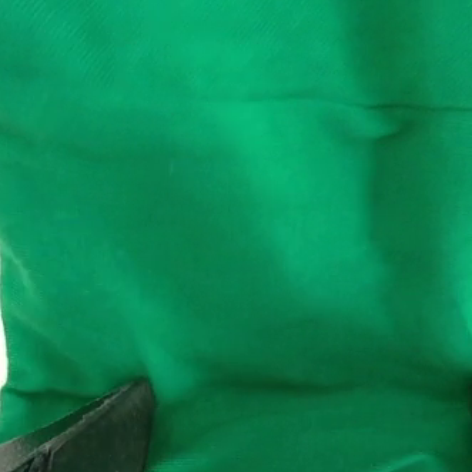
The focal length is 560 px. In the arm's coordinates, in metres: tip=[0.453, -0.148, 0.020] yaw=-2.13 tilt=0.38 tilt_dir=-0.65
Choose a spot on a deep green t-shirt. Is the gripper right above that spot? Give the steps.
Deep green t-shirt: at (303, 203)
Spot straight below the gripper: (309, 390)
Gap right in the image ≈ -0.001 m
Gap up in the image ≈ 0.052 m
Image right, in the arm's axes = (cos(yaw), sin(yaw)) = (cos(-2.13), sin(-2.13)) = (-0.531, -0.848)
Image up, in the arm's axes = (-sin(yaw), cos(yaw)) = (0.848, -0.531)
Move = gap right × image right + gap up × image up = -0.001 × (-0.531, -0.848) + 0.052 × (0.848, -0.531) = (0.045, -0.027) m
New position = tip + move = (0.453, -0.148) + (0.045, -0.027) = (0.498, -0.175) m
Length of the move = √(0.045² + (-0.027)²) = 0.052 m
Lined up (within 0.02 m)? 0.052 ≥ 0.02, so no
